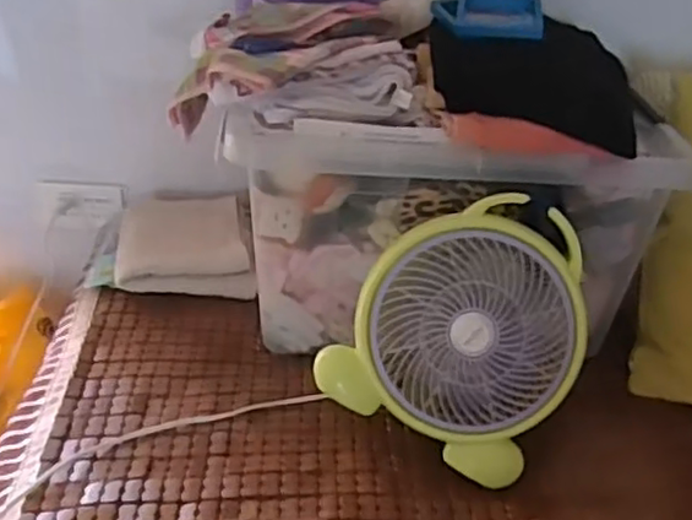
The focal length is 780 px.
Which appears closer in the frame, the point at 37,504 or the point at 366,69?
the point at 37,504

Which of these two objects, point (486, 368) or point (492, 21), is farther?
point (492, 21)

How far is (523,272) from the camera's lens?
2.292ft

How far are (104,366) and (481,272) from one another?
427mm

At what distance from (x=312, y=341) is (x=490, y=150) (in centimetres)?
29.7

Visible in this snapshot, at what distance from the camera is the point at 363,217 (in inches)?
32.62

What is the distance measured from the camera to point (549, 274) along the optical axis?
27.32 inches

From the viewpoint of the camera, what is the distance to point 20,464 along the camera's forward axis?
0.766 m

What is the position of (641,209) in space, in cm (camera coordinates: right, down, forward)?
(30.8, -5.3, 79.4)

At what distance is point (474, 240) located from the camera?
0.712 metres

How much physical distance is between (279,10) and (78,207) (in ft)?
1.495

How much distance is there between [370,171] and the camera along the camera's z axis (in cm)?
79.8

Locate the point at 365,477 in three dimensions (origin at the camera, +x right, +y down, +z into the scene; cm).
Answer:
(1.9, 20.6, 72.9)

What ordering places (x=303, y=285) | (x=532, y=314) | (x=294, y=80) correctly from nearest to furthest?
(x=532, y=314)
(x=294, y=80)
(x=303, y=285)

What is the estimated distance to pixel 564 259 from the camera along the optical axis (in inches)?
27.58

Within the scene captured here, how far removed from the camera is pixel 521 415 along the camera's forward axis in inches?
28.15

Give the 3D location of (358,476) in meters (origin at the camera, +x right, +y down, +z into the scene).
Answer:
(0.012, 0.205, 0.729)

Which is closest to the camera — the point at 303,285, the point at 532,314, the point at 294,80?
the point at 532,314

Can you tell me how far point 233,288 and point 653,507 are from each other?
55.0 cm

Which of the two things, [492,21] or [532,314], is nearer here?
[532,314]

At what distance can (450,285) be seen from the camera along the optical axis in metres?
0.709

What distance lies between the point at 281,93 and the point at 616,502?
1.711 ft

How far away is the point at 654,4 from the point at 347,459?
1.123m
